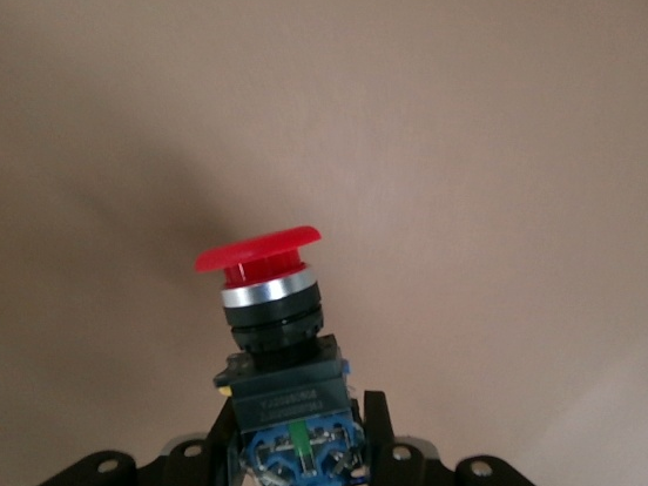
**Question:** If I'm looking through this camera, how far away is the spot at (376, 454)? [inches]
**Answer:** That's 5 inches.

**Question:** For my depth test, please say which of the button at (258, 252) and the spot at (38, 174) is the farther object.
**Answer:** Farther: the spot at (38, 174)

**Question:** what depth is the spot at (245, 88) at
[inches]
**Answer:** Around 12 inches.

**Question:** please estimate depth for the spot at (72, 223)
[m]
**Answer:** It's about 0.32 metres away.

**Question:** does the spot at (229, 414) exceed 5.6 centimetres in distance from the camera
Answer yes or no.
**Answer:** yes

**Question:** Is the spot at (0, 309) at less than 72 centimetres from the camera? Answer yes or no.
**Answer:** yes

